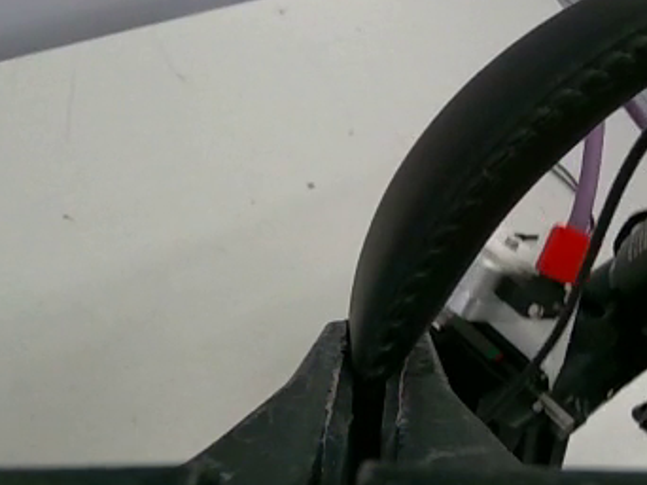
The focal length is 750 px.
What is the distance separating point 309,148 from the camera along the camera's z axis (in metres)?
0.70

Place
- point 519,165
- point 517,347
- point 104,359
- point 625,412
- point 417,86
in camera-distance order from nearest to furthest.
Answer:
point 519,165 → point 517,347 → point 104,359 → point 625,412 → point 417,86

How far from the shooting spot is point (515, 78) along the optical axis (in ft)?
0.33

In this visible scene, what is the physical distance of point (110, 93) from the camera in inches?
27.42

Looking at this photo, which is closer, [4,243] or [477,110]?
[477,110]

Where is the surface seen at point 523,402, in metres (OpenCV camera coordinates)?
(0.082, 0.066, 0.297)

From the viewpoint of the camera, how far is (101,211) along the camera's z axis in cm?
64.3

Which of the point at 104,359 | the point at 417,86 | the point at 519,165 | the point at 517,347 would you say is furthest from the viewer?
the point at 417,86

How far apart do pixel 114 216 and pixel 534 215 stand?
385 millimetres

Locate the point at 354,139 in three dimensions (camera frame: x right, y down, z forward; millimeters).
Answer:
(31, -99, 717)

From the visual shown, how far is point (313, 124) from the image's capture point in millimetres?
717

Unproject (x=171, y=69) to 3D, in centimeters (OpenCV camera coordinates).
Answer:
(-14.1, -16.2, 72.0)

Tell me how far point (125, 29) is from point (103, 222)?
213mm

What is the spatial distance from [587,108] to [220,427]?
52.1 cm

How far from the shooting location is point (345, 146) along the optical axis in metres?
0.71

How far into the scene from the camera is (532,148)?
3.78 inches

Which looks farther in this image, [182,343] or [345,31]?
[345,31]

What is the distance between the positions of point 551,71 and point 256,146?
0.61 metres

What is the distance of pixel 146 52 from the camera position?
0.72 m

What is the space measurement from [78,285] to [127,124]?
0.16 metres

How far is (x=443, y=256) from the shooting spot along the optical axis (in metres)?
0.10

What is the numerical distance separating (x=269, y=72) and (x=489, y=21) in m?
0.26

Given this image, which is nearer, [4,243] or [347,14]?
[4,243]
